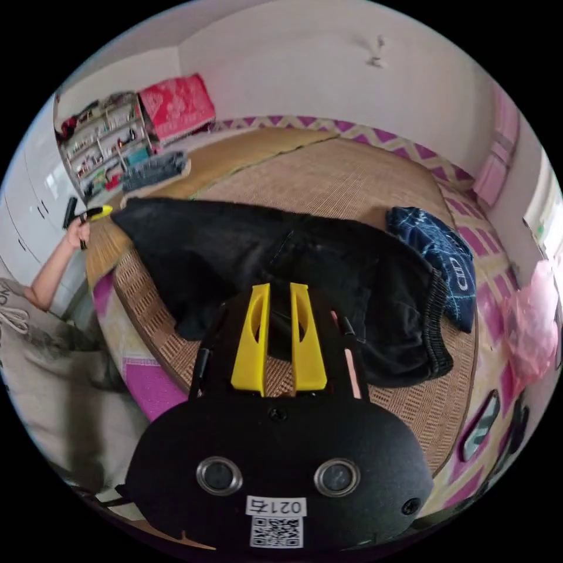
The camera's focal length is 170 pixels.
**Where along the depth axis is point [365, 196], counting from the camera? Measure in m. Just the number.**
0.513

**How far would I have to move to get from point [168, 353] to point [189, 272] in a straight line? Measure in m. Just the number.**
0.166

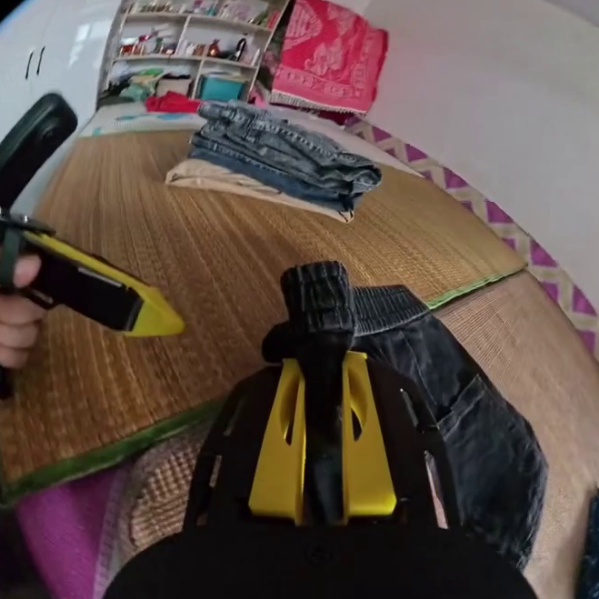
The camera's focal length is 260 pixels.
**Where along the depth axis is point [175, 148], counting from the camera? Measure in m. Just the number.**
0.695

**How far would I have to move to get from point [129, 260] to point [175, 148] in a straight line? Measure in m. Just the number.**
0.558

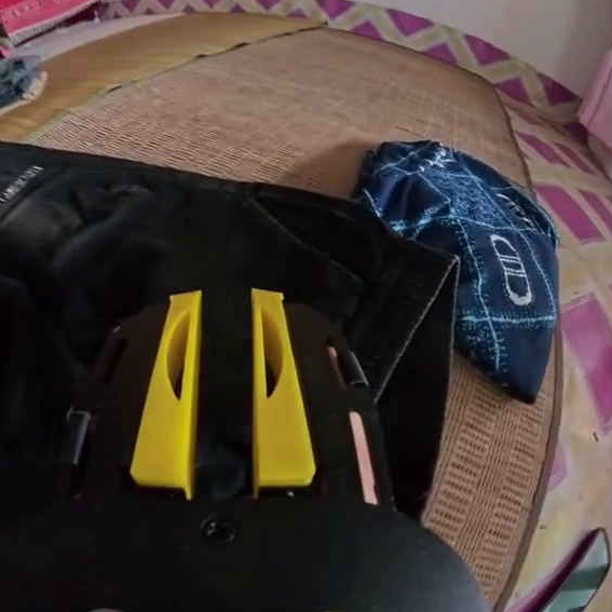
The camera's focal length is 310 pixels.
**Where along the depth axis is point [214, 188], counting from the camera? Measure in m. Just the number.**
0.328

**How far would I have to move to get from point [161, 107] to point [438, 99] in a straight line? Measure in m. Just the number.**
0.770

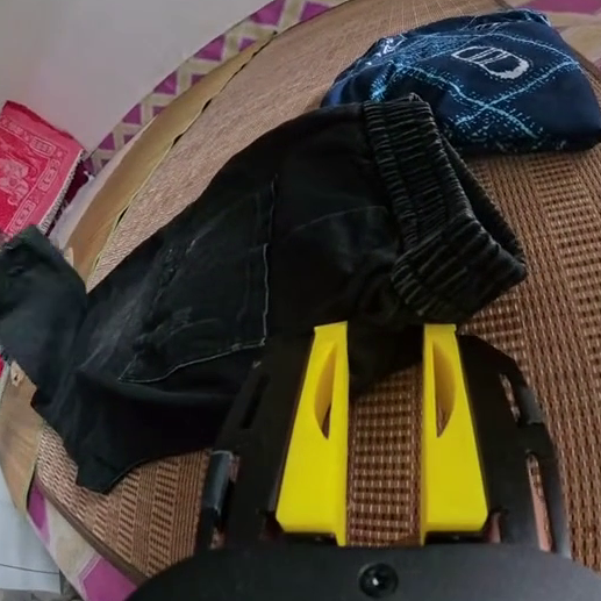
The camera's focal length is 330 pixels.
**Where along the depth axis is point [416, 371], counting from the camera? Measure in m. Just the number.**
0.185

**How far would I have to move to get from point [426, 41] to point [141, 270] in a straight line? Measure in m. Just the number.**
0.505

